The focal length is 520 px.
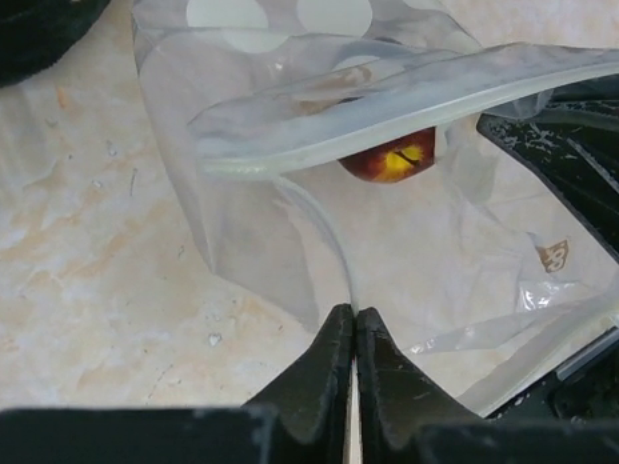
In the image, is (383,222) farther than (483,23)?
No

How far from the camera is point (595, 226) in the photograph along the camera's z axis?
0.17m

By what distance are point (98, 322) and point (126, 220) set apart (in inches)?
2.70

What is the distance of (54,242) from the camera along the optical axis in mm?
344

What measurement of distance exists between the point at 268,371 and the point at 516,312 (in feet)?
0.73

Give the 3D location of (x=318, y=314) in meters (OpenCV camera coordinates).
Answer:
(0.007, 0.061, 0.387)

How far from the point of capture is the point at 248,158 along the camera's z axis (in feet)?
0.44

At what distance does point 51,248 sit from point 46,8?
0.14m

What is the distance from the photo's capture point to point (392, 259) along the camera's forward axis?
404 mm

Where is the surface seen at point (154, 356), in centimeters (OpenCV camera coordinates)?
(-10.3, 8.4, 35.4)

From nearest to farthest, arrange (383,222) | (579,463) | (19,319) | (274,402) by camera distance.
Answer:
(579,463), (274,402), (19,319), (383,222)

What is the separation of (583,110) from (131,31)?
1.034 feet

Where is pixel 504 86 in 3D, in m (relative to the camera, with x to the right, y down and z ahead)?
(0.049, -0.037, 0.128)

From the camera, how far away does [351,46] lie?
194 millimetres

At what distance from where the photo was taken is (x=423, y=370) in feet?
1.36

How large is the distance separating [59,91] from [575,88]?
12.49 inches

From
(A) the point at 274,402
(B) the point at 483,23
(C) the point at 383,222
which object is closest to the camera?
(A) the point at 274,402

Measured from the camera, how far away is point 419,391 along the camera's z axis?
8.5 centimetres

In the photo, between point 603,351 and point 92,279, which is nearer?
point 92,279

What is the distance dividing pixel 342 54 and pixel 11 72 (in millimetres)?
216

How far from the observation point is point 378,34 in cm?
20.3

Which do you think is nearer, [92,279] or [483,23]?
[92,279]

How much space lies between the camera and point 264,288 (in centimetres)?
37.6
